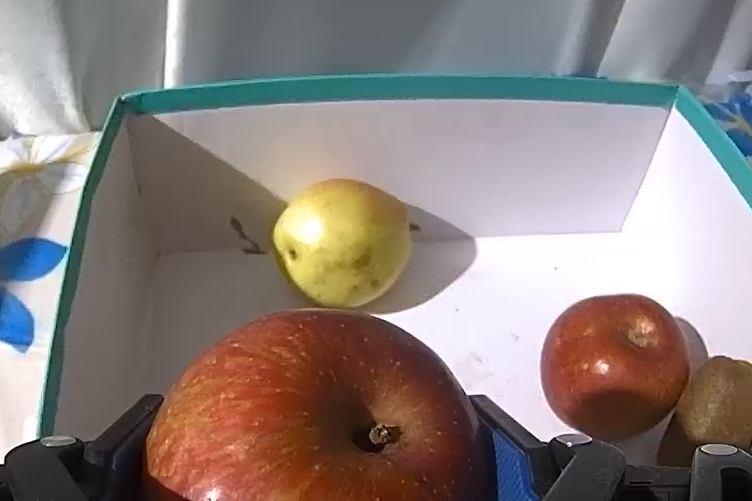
Prompt: Which way should someone move the smaller red apple located at (615, 351) so it appears centred left-to-right in the photo, with the camera unchanged?
Response: Left.

Prompt: For the smaller red apple located at (615, 351) to end up at the yellow pear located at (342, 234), does it shift right or left?
Response: Left.

Prompt: Based on the photo, is the yellow pear too wide to grip with fingers that open to 30 mm?
Response: Yes.

Prompt: Could you check if the big red apple located at (312, 456) is to the left or right of the smaller red apple located at (615, 351) in this image?
Response: Left.

Prompt: To bring the big red apple located at (312, 456) over to the yellow pear, does the robot need to move it down or up in the image?
Response: Up.

